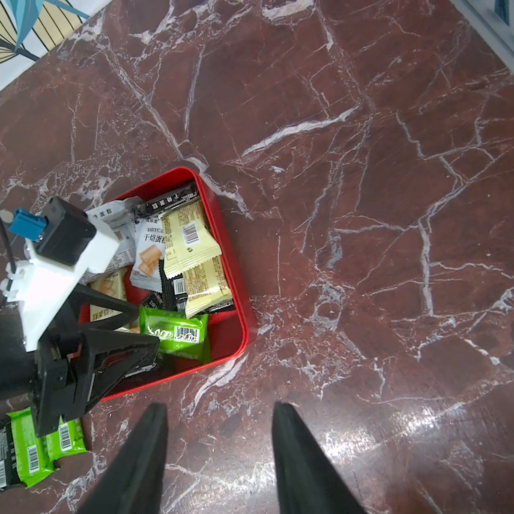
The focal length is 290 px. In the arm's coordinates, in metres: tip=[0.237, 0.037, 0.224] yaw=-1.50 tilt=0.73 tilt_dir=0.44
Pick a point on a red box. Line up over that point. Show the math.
Red box: at (231, 327)
Where the gripper would land: (283, 351)
Offset right in the picture ≈ -0.054 m
Offset up in the picture ≈ 0.022 m
Picture right, in the arm's axes = (cos(yaw), sin(yaw)) = (cos(-1.50), sin(-1.50)) = (0.071, -0.997)
Picture up, in the arm's axes = (-sin(yaw), cos(yaw)) = (0.997, 0.071)
Move = offset right × picture right + offset up × picture up = -0.054 × (0.071, -0.997) + 0.022 × (0.997, 0.071) = (0.018, 0.055) m
Goal = tip + move = (0.237, 0.037) + (0.018, 0.055) = (0.255, 0.092) m
Length of the move = √(0.018² + 0.055²) = 0.058 m
Lined up already (within 0.02 m)? 0.058 ≥ 0.02, so no
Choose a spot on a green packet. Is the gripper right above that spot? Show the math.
Green packet: at (183, 334)
Where the gripper would land: (283, 351)
Offset right in the picture ≈ -0.096 m
Offset up in the picture ≈ 0.015 m
Picture right, in the arm's axes = (cos(yaw), sin(yaw)) = (cos(-1.50), sin(-1.50)) = (0.071, -0.997)
Picture up, in the arm's axes = (-sin(yaw), cos(yaw)) = (0.997, 0.071)
Move = offset right × picture right + offset up × picture up = -0.096 × (0.071, -0.997) + 0.015 × (0.997, 0.071) = (0.008, 0.097) m
Goal = tip + move = (0.237, 0.037) + (0.008, 0.097) = (0.245, 0.134) m
Length of the move = √(0.008² + 0.097²) = 0.097 m
Lined up (within 0.02 m)? 0.097 ≥ 0.02, so no
